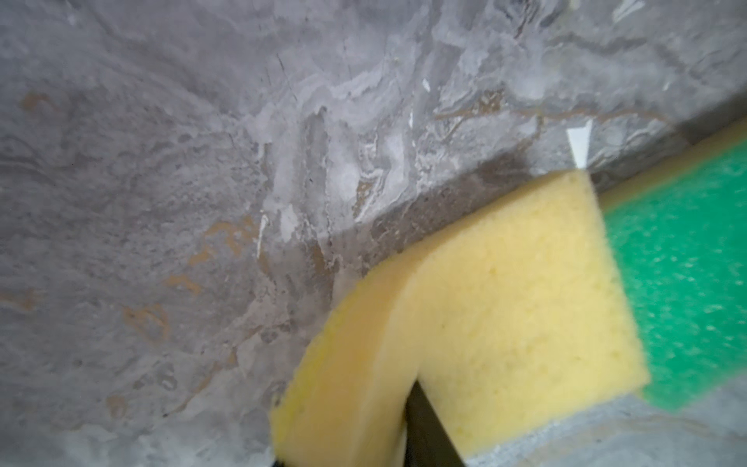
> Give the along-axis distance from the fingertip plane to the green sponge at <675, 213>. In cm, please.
1.5
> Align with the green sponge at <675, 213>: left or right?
right
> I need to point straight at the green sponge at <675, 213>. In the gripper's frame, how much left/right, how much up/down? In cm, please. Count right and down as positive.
[9.8, -5.8]
